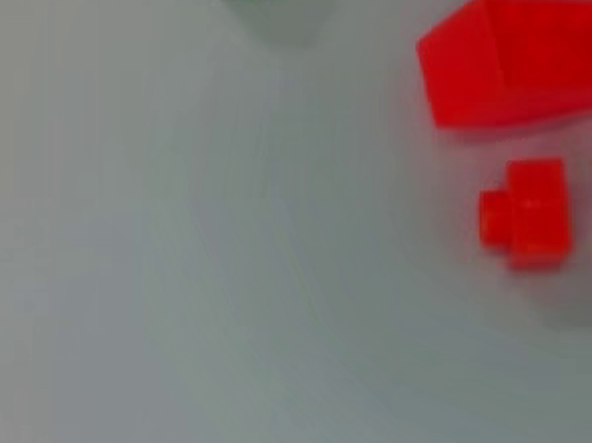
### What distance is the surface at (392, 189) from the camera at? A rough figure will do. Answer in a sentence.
Its depth is about 8 inches.

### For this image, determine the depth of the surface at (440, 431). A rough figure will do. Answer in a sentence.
Its depth is about 8 inches.

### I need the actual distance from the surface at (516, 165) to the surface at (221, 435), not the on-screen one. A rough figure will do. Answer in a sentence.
My estimate is 3 inches.

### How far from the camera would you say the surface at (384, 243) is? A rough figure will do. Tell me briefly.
8 inches or so.

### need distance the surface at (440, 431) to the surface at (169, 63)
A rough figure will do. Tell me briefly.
3 inches or so.

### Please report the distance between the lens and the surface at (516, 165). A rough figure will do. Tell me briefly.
Roughly 8 inches from the viewpoint.

